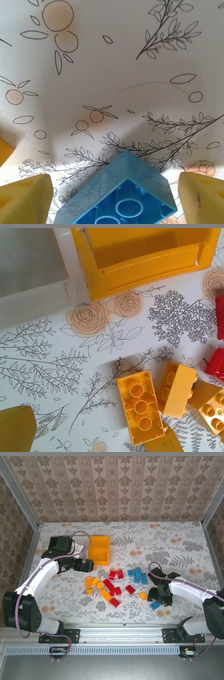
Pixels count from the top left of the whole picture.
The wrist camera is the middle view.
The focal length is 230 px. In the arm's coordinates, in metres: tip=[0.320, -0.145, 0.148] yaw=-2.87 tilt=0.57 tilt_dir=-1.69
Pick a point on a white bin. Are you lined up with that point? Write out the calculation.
White bin: pixel (13, 306)
Spot straight below the gripper: (113, 377)
Error right in the picture ~ -0.080 m
Error up in the picture ~ 0.062 m
Picture right, in the arm's axes = (cos(yaw), sin(yaw)) = (cos(-2.87), sin(-2.87)) = (-0.963, -0.268)
Picture up, in the arm's axes = (-sin(yaw), cos(yaw)) = (0.268, -0.963)
Move = error right * picture right + error up * picture up = -0.080 * (-0.963, -0.268) + 0.062 * (0.268, -0.963) = (0.094, -0.038) m
Target = tip + move = (0.320, -0.145) + (0.094, -0.038) = (0.414, -0.183) m
Distance to move = sqrt(0.094**2 + (-0.038)**2) = 0.101 m
Lined up (within 0.02 m)? 0.101 >= 0.02, so no
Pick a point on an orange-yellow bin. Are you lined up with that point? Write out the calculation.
Orange-yellow bin: pixel (140, 265)
Spot straight below the gripper: (113, 377)
Error right in the picture ~ 0.019 m
Error up in the picture ~ 0.097 m
Picture right, in the arm's axes = (cos(yaw), sin(yaw)) = (cos(-2.87), sin(-2.87)) = (-0.963, -0.268)
Picture up, in the arm's axes = (-sin(yaw), cos(yaw)) = (0.268, -0.963)
Move = error right * picture right + error up * picture up = 0.019 * (-0.963, -0.268) + 0.097 * (0.268, -0.963) = (0.008, -0.099) m
Target = tip + move = (0.320, -0.145) + (0.008, -0.099) = (0.328, -0.244) m
Distance to move = sqrt(0.008**2 + (-0.099)**2) = 0.099 m
Lined up (within 0.02 m)? 0.099 >= 0.02, so no
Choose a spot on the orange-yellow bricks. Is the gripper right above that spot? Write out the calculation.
Orange-yellow bricks: pixel (140, 407)
Spot straight below the gripper: (113, 377)
Error right in the picture ~ 0.023 m
Error up in the picture ~ -0.026 m
Picture right, in the arm's axes = (cos(yaw), sin(yaw)) = (cos(-2.87), sin(-2.87)) = (-0.963, -0.268)
Picture up, in the arm's axes = (-sin(yaw), cos(yaw)) = (0.268, -0.963)
Move = error right * picture right + error up * picture up = 0.023 * (-0.963, -0.268) + (-0.026) * (0.268, -0.963) = (-0.029, 0.019) m
Target = tip + move = (0.320, -0.145) + (-0.029, 0.019) = (0.291, -0.126) m
Distance to move = sqrt((-0.029)**2 + 0.019**2) = 0.035 m
Lined up (within 0.02 m)? 0.035 >= 0.02, so no
